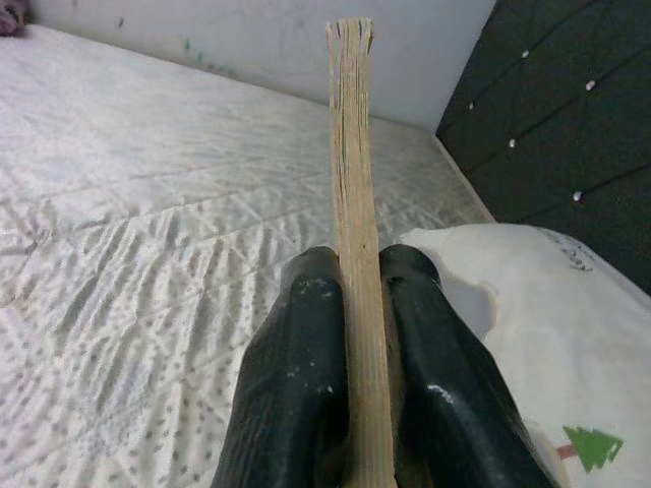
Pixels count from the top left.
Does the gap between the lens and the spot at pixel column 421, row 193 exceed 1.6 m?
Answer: No.
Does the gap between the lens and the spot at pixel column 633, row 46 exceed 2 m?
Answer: No.
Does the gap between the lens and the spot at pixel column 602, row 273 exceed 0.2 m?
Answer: Yes.
